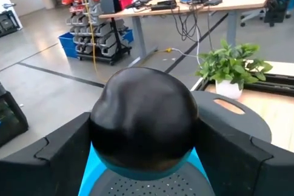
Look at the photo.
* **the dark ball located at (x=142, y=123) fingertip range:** 1.0 in
